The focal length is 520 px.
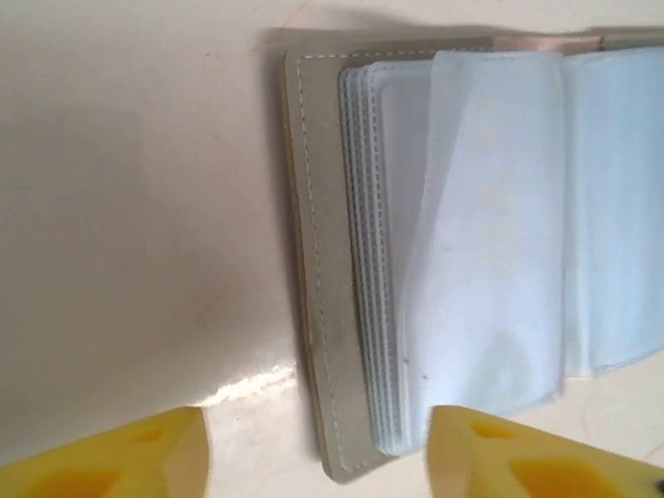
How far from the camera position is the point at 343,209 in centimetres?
12.0

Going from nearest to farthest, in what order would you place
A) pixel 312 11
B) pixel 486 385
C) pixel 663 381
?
pixel 312 11, pixel 486 385, pixel 663 381

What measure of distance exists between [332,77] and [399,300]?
0.176 feet

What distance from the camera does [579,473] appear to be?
7.1 centimetres

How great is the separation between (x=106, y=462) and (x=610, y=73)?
0.505 ft

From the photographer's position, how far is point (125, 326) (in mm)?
107

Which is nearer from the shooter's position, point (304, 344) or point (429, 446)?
point (429, 446)

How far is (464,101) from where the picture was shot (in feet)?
0.404

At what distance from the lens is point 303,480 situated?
0.132 metres

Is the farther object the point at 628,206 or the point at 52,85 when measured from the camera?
the point at 628,206

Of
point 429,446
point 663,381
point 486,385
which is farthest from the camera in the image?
point 663,381

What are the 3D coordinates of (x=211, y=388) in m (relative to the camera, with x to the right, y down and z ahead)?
(-0.027, 0.031, 0.117)

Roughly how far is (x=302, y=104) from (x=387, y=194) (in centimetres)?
2.8

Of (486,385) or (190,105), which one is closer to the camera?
(190,105)

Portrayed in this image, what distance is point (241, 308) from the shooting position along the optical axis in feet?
0.386

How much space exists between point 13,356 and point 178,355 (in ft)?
0.104

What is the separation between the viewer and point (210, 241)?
112 mm

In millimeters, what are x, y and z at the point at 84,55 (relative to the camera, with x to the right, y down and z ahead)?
(-47, -37, 96)

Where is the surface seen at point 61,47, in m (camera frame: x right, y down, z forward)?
(-0.051, -0.038, 0.094)

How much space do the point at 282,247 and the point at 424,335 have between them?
1.56 inches

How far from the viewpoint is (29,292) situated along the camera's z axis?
0.321 feet

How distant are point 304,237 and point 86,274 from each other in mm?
47

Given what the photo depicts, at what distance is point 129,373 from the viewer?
109 millimetres
